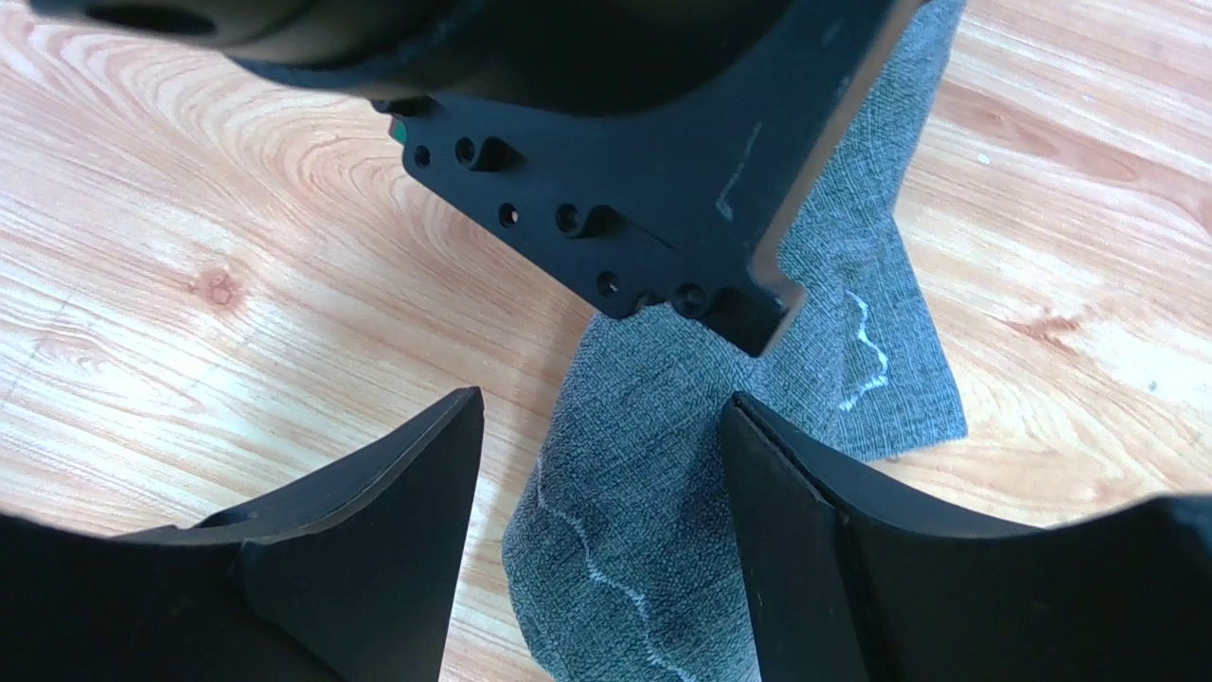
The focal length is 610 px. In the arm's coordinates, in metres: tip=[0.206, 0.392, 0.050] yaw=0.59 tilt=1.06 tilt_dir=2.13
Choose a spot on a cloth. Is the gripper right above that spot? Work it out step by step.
Cloth: at (620, 543)
Going straight down, the gripper lands at: (595, 408)
Gap right in the picture ≈ 0.006 m
Gap up in the picture ≈ -0.031 m
Picture right, in the arm's axes = (cos(yaw), sin(yaw)) = (cos(0.59), sin(0.59)) = (0.831, 0.556)
Picture up, in the arm's axes = (-sin(yaw), cos(yaw)) = (-0.556, 0.831)
Move = gap right × picture right + gap up × picture up = 0.006 × (0.831, 0.556) + (-0.031) × (-0.556, 0.831) = (0.022, -0.022) m
New position = tip + move = (0.206, 0.392) + (0.022, -0.022) = (0.228, 0.370) m
Distance to move = √(0.022² + (-0.022)²) = 0.031 m
Lined up (within 0.02 m)? 0.031 ≥ 0.02, so no
